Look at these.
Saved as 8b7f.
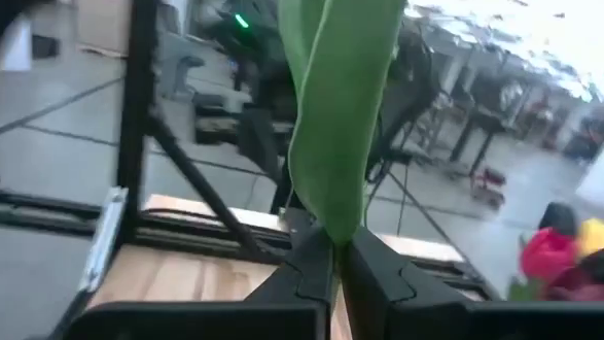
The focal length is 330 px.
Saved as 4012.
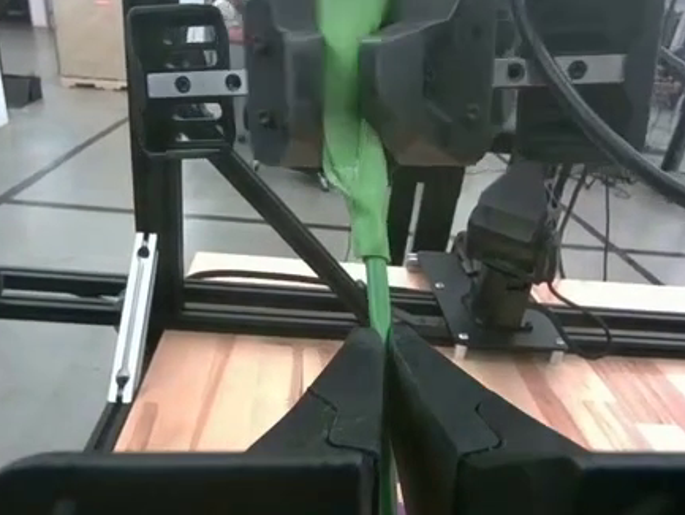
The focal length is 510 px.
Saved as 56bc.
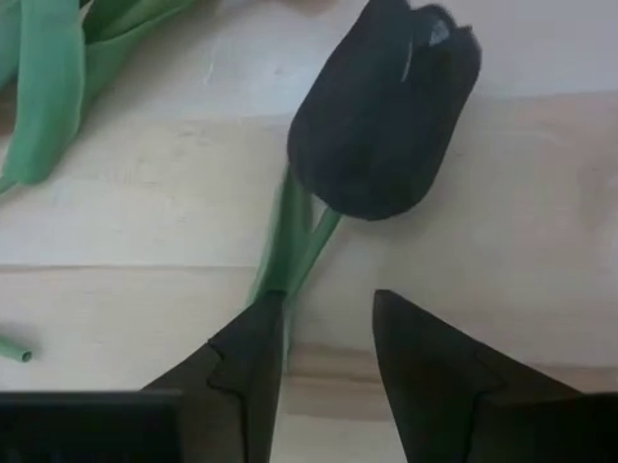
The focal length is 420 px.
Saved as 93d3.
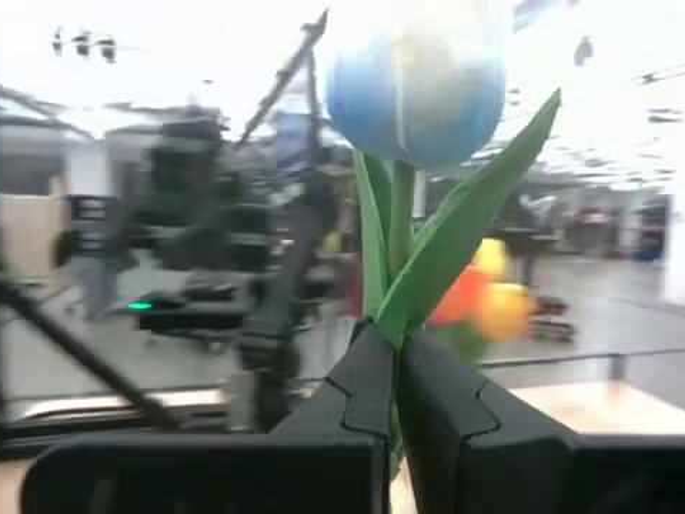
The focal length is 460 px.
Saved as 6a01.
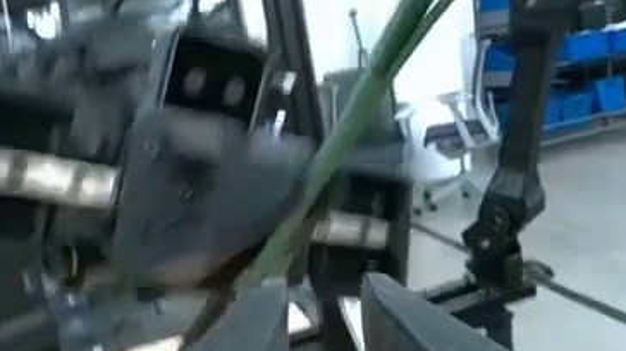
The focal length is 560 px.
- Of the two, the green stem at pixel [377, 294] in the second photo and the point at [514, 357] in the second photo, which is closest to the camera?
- The green stem at pixel [377, 294] in the second photo is nearer the lens.
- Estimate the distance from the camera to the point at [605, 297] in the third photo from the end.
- Looks like 0.1 m.
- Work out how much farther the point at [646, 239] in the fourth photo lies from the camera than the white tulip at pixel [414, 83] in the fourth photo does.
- Estimated 4.6 m.
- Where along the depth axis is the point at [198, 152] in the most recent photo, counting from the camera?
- Around 0.2 m.
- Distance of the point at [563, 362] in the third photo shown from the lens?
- Estimated at 0.1 m.
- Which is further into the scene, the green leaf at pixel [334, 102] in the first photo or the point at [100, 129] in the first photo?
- It would be the point at [100, 129] in the first photo.
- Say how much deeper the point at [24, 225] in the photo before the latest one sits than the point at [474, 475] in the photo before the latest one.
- I'd say 4.2 m.
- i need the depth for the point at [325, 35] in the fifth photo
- 4.2 m or so.
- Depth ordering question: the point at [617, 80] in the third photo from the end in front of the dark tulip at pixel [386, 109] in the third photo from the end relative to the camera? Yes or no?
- No
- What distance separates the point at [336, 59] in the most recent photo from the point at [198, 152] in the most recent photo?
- That's roughly 4.1 m.
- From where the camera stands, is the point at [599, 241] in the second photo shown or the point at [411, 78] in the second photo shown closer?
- It's the point at [411, 78] in the second photo shown.
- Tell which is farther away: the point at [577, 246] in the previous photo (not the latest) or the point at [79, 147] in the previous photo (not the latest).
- It would be the point at [577, 246] in the previous photo (not the latest).
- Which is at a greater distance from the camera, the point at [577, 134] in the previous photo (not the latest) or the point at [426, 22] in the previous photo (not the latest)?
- The point at [577, 134] in the previous photo (not the latest), by depth.
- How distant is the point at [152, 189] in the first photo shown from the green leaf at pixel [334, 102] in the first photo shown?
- That's roughly 2.4 m.
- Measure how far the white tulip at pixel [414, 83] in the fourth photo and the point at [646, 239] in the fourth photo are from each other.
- They're about 5.5 m apart.
